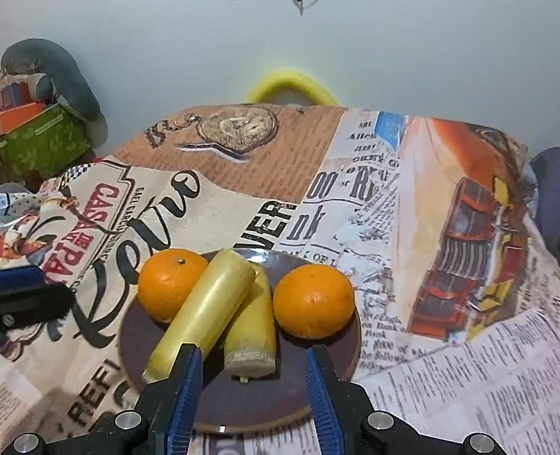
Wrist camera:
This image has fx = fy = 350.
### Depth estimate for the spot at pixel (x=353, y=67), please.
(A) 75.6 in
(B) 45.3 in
(B) 45.3 in

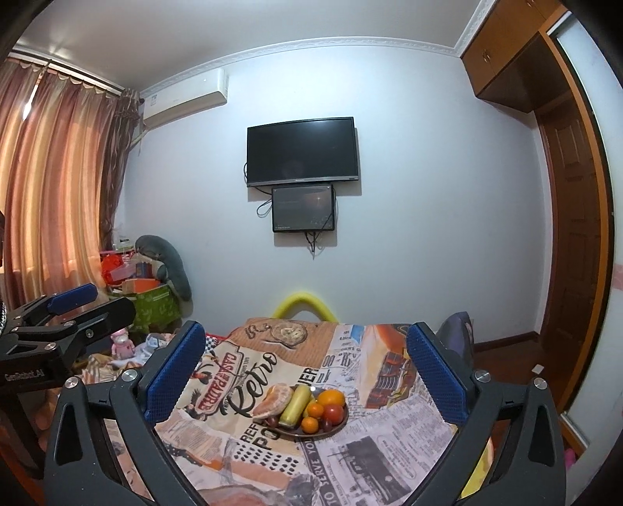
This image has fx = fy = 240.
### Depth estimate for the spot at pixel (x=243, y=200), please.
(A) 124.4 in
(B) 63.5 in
(B) 63.5 in

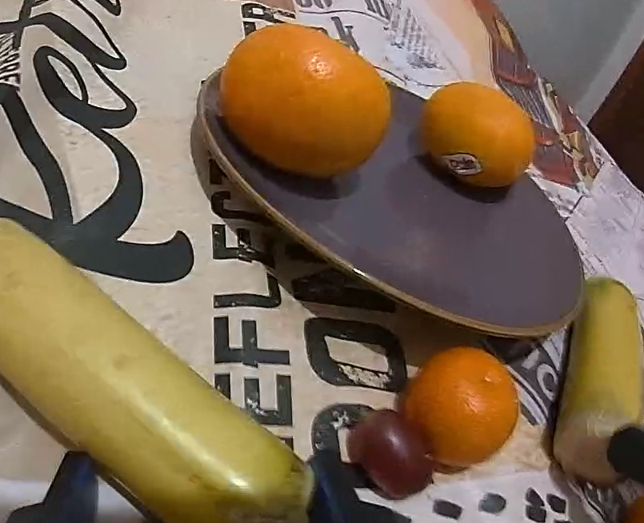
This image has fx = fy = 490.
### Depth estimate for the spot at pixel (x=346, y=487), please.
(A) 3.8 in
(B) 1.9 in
(A) 3.8 in

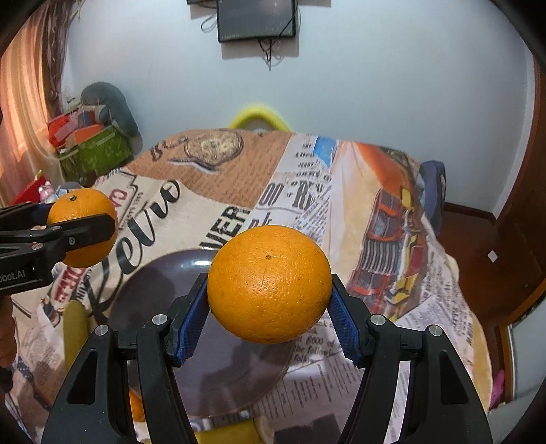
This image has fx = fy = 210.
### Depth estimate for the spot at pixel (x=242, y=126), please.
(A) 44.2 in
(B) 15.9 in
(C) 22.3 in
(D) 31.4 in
(A) 44.2 in

